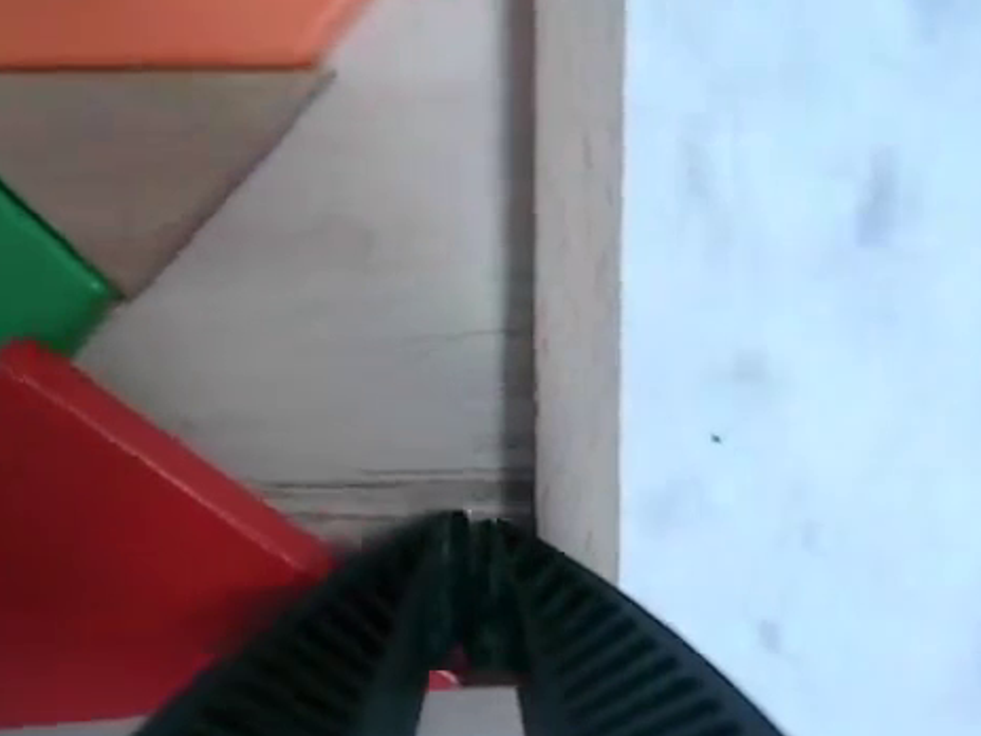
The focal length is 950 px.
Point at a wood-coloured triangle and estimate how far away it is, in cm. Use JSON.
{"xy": [119, 151], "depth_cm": 11.1}
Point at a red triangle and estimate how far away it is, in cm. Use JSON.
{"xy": [34, 567], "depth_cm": 12.5}
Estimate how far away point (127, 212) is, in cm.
11.3
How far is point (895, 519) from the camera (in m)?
0.13
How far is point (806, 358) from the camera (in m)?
0.12
